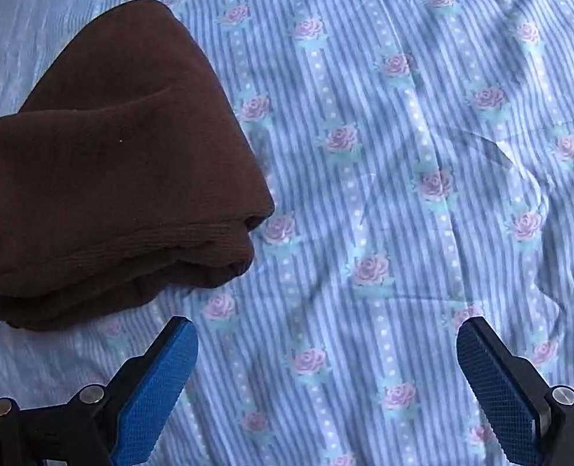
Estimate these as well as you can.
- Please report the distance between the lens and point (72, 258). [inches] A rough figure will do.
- 7 in
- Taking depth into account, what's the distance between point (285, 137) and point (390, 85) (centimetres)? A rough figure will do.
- 8 cm
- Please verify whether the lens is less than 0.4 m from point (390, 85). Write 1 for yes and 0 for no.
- 1
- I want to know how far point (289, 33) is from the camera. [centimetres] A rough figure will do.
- 23 cm
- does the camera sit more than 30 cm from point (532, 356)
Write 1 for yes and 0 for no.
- 0
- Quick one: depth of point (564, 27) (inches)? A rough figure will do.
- 7 in
